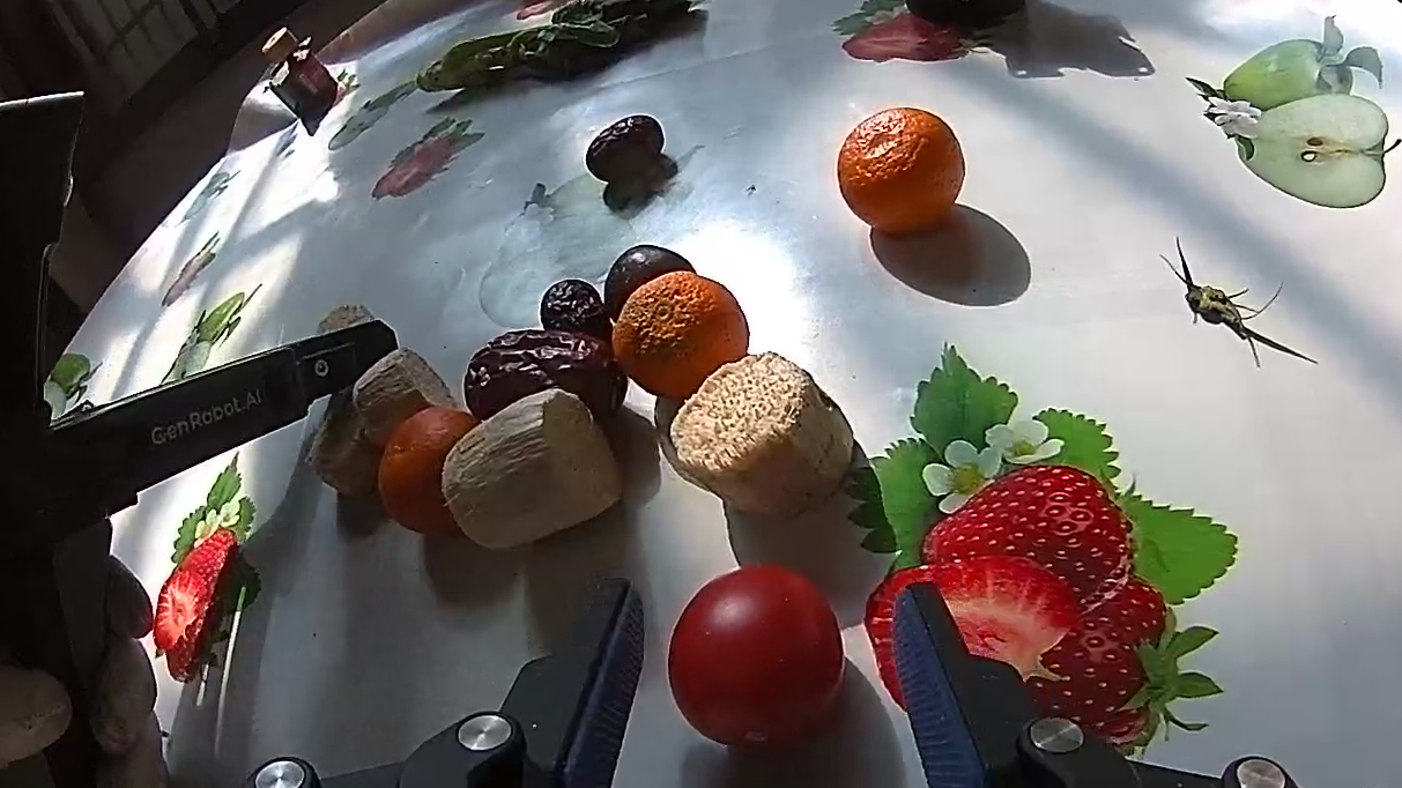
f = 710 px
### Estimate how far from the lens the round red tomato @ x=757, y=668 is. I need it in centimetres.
10.2 cm

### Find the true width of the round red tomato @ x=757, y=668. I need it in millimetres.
28 mm

